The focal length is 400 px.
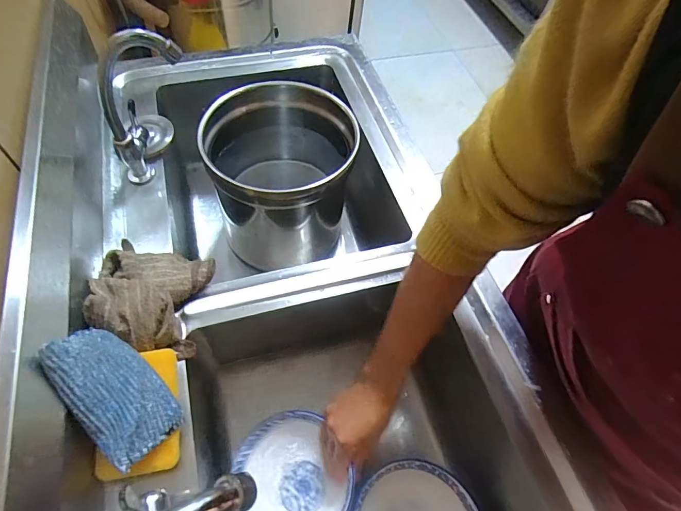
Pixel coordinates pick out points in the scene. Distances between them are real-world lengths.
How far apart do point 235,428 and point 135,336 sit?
0.812 feet

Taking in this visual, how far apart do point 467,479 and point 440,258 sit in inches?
13.53

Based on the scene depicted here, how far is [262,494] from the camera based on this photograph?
0.512 meters

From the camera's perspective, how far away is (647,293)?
0.630ft

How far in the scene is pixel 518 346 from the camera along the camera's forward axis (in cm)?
46.9

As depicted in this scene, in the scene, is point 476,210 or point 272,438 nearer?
point 476,210

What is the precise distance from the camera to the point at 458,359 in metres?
0.609

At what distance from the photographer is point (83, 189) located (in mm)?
502

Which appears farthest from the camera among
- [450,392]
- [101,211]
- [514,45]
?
[514,45]

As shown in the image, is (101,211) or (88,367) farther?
(101,211)

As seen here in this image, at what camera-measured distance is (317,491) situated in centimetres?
51.3

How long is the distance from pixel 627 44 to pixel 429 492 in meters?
0.537

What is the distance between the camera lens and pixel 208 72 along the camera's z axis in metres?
0.700

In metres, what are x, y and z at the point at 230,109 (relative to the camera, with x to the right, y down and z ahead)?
(-0.176, -0.233, 0.632)

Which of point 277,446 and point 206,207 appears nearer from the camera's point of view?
point 277,446

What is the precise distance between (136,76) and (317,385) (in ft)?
1.968

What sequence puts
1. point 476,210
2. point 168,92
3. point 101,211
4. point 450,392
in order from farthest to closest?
point 168,92
point 450,392
point 101,211
point 476,210

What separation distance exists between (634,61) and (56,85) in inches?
24.55

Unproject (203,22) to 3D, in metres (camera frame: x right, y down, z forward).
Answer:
(-0.377, -0.639, 1.085)

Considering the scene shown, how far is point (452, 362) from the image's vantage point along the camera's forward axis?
60.8 centimetres

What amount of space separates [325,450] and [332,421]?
0.170 ft

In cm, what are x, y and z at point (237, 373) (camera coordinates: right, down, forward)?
(-15.1, 17.1, 57.8)

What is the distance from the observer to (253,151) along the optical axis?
71.7 centimetres
